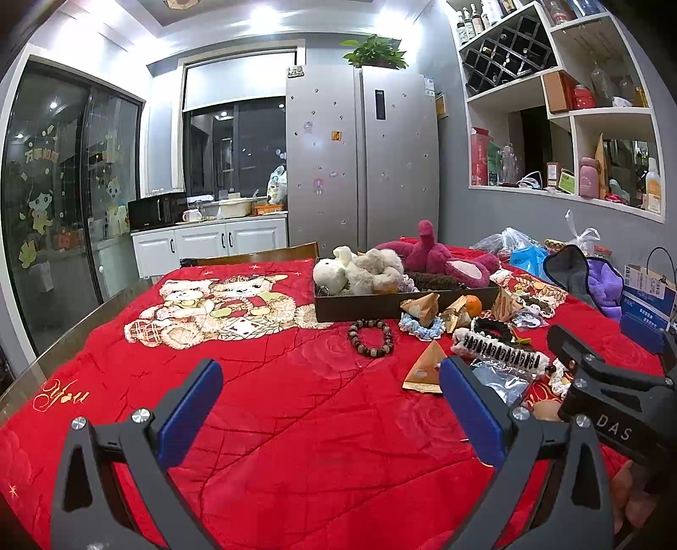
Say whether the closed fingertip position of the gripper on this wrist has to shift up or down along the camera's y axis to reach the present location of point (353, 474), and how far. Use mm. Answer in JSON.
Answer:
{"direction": "down", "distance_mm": 100}

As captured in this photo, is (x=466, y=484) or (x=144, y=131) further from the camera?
(x=144, y=131)

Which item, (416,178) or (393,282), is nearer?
(393,282)

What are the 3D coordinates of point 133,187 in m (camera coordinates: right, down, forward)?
(-1.814, -0.876, 1.743)

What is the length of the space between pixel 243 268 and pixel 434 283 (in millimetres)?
447

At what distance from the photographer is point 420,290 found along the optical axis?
407 millimetres

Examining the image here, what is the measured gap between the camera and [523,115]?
1.013 metres

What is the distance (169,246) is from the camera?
1710 millimetres

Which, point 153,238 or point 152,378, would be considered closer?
point 152,378

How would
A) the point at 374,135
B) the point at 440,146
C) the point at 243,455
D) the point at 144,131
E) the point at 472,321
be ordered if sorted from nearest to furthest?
the point at 243,455, the point at 472,321, the point at 374,135, the point at 440,146, the point at 144,131

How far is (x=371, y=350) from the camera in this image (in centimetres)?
28.8

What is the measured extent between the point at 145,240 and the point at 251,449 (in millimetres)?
2114

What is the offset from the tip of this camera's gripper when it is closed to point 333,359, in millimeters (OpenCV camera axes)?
(1, 51, 154)

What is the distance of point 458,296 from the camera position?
366 mm

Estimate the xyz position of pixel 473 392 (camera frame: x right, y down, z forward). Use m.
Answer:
(0.052, 0.040, 0.079)

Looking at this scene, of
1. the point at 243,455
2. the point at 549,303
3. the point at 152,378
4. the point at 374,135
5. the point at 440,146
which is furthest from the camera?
the point at 440,146

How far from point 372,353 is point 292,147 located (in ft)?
4.197

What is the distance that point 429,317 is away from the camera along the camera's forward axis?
1.069ft

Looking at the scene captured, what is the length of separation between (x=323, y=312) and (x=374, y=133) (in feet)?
4.174

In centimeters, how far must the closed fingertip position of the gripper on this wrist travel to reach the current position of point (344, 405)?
11.4

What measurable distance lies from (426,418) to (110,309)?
1.994 ft

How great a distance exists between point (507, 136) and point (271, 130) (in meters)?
1.836

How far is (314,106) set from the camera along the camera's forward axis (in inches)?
46.40

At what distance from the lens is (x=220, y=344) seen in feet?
1.015

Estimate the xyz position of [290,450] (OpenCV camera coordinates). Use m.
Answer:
(-0.032, 0.128, 0.168)

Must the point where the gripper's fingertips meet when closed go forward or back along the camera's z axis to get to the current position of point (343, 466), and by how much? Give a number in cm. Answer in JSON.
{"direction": "forward", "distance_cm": 2.3}

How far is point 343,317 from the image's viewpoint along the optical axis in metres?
0.369
